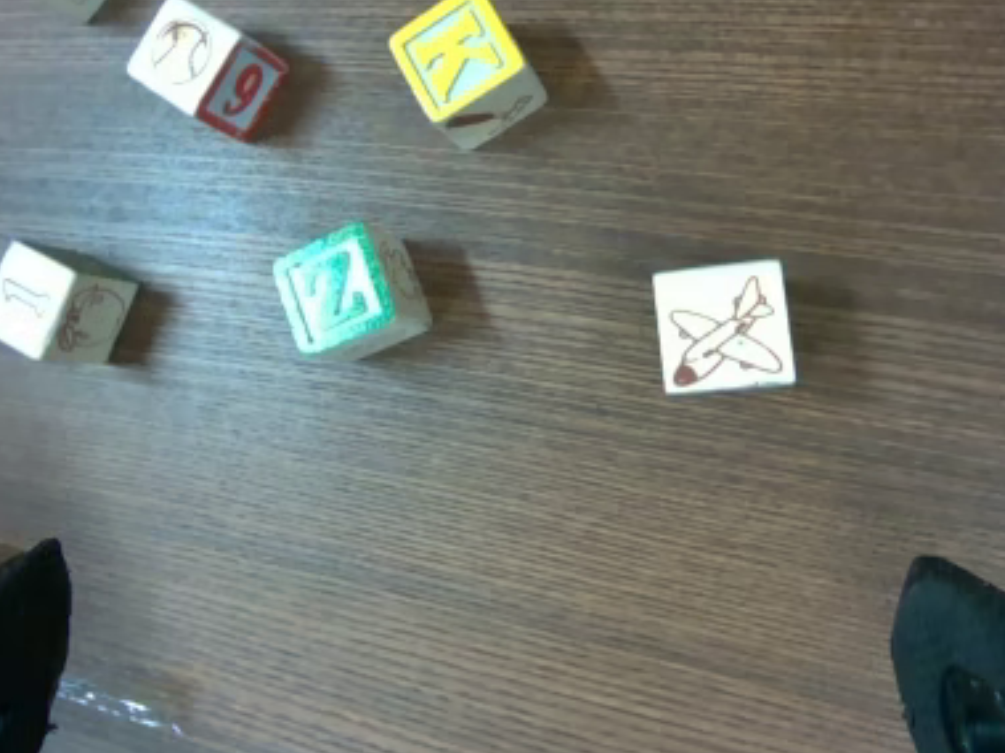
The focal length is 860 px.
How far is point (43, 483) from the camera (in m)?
0.289
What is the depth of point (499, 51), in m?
0.227
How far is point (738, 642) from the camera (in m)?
0.223
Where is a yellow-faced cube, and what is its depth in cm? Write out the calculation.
Location: (465, 64)
Endpoints: (429, 12), (504, 130)
Apparent size = √((504 − 429)² + (130 − 12)²) = 140 px
Physical size ≈ 3.9 cm
Distance from the camera = focal length × physical size ÷ apparent size = 860 × 3.9 ÷ 140 = 24.0 cm
